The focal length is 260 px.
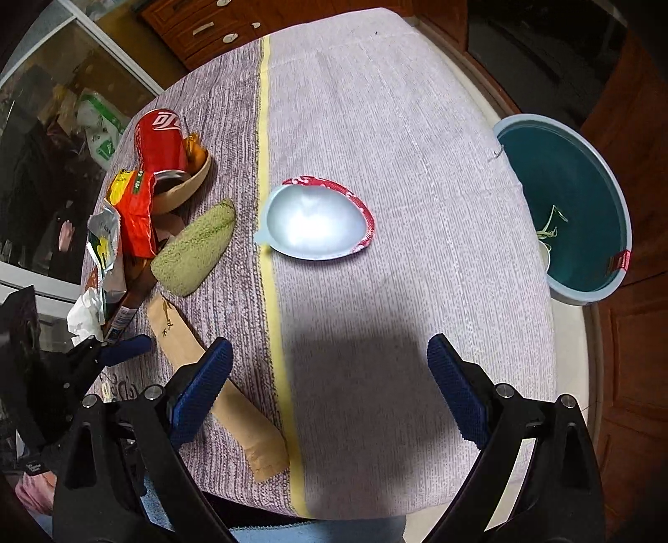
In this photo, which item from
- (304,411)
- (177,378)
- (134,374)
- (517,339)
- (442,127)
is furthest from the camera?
(134,374)

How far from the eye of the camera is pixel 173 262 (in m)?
0.17

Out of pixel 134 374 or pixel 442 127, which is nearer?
pixel 442 127

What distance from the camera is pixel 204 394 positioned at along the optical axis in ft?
0.26

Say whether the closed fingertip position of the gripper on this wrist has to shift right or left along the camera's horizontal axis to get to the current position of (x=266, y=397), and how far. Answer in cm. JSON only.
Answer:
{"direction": "left", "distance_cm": 4.6}

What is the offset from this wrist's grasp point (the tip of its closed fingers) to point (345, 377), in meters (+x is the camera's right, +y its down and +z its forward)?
(0.009, 0.032, 0.024)

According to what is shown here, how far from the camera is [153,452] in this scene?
0.135ft

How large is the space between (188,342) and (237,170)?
0.524 ft

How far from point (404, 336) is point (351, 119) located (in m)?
0.18

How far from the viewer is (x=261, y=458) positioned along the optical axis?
0.15 metres

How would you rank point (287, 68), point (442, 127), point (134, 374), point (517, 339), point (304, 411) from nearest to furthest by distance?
point (517, 339)
point (304, 411)
point (442, 127)
point (134, 374)
point (287, 68)

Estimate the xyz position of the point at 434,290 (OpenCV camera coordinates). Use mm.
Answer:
(65, 13, 152)

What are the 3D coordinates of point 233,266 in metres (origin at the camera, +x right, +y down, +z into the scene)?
(-0.076, -0.002, 0.192)

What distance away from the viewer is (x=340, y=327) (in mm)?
162

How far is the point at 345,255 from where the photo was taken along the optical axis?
6.16 inches

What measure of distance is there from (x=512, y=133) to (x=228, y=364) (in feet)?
1.21

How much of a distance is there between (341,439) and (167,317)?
0.555 ft

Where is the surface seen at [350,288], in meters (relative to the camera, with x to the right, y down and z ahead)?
(0.013, 0.012, 0.166)

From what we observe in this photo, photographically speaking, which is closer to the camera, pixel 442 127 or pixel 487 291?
pixel 487 291

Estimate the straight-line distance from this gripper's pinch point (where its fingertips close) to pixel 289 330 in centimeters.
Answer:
5.1

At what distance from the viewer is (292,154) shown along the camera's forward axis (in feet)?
0.67

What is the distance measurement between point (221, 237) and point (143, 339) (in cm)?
12.4

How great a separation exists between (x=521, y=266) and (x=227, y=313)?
0.710 feet

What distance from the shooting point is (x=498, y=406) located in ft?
0.20

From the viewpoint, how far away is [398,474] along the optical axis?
12.7 cm

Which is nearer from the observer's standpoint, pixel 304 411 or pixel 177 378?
pixel 177 378

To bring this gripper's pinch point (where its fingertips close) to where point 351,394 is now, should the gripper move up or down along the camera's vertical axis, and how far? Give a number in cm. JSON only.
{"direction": "down", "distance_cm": 4.3}
